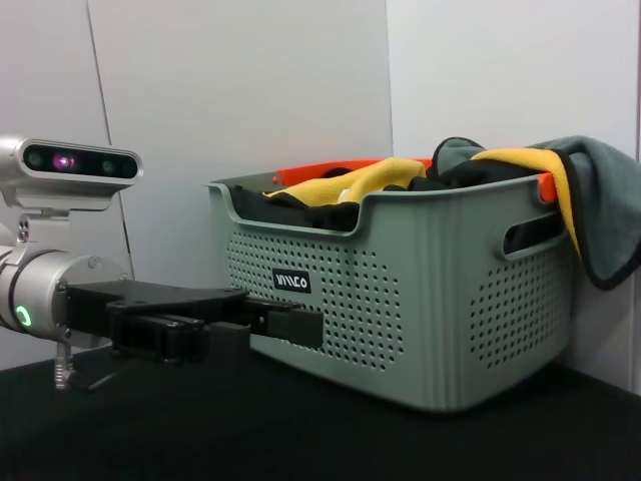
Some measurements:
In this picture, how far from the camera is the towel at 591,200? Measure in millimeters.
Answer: 533
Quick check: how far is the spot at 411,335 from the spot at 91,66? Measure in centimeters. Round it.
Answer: 49
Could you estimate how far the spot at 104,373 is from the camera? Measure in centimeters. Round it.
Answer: 66
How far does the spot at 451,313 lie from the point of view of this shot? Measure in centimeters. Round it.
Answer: 49
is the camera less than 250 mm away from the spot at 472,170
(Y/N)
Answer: N
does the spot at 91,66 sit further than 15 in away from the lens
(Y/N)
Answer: Y
